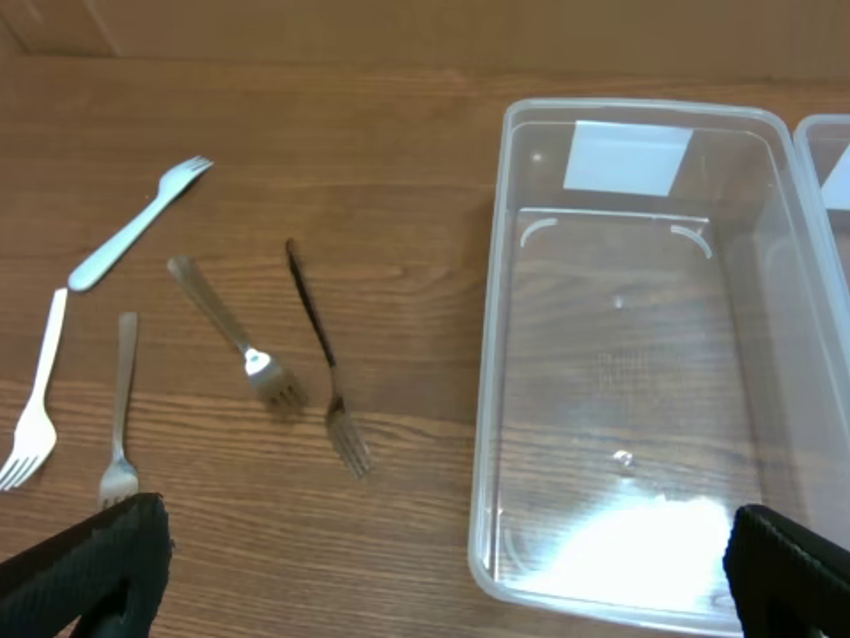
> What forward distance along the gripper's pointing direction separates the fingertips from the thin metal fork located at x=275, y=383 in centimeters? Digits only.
26.3
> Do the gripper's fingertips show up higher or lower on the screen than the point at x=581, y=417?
lower
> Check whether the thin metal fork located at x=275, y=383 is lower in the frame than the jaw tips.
no
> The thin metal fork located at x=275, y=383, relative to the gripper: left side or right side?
left
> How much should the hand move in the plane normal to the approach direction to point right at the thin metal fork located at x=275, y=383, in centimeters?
left 12.0, then down 13.9
